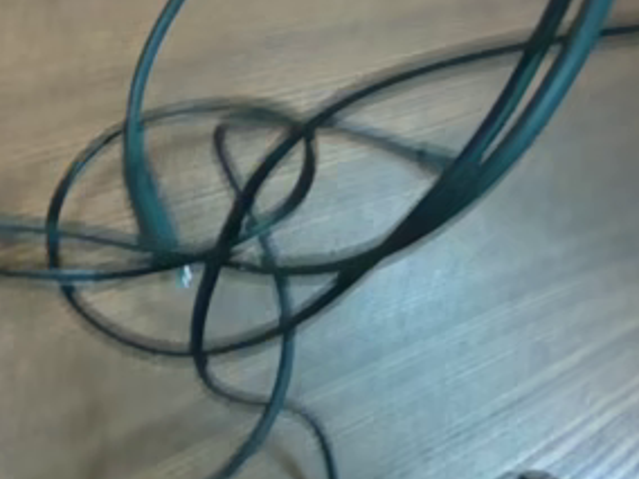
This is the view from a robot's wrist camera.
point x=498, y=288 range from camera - 0.336 m
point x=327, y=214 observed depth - 0.298 m
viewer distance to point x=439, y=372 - 0.311 m
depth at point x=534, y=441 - 0.330 m
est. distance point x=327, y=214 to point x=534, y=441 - 0.137 m
